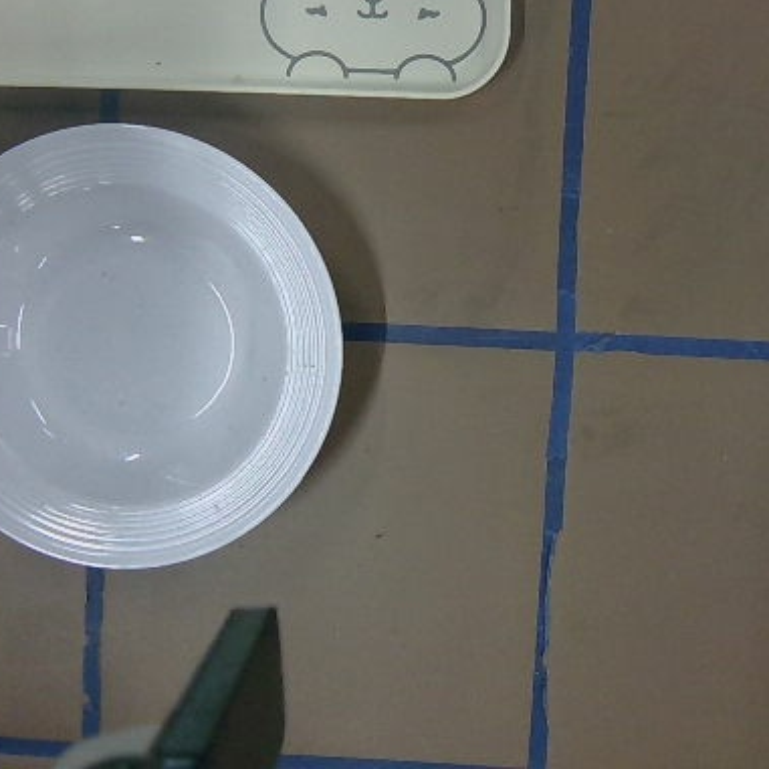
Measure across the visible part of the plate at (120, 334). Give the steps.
Actual span ≈ 22.2 cm
Edge pixels: (119, 124), (119, 566)
Apparent span = 566 − 124 = 442 px
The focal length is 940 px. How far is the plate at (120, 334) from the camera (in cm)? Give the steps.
Depth = focal length × actual span / apparent span = 940 × 22.2 / 442 = 47.2 cm
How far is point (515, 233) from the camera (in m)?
0.49
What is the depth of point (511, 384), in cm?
49.8
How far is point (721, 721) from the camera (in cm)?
50.6
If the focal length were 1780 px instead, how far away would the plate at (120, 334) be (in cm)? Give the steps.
Depth = focal length × actual span / apparent span = 1780 × 22.2 / 442 = 89.4 cm
